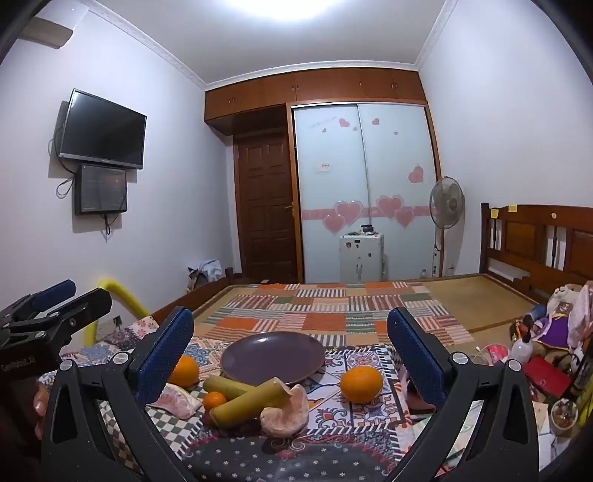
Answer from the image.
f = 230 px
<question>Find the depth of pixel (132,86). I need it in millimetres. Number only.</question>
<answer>1137</answer>
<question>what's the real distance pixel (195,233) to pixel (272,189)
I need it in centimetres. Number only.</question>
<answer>118</answer>
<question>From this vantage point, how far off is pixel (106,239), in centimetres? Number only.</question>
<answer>113</answer>
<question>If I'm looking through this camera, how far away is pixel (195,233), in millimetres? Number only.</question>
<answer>2235</answer>
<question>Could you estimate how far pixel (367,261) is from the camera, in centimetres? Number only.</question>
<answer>183</answer>
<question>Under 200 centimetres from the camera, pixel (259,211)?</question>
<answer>no</answer>
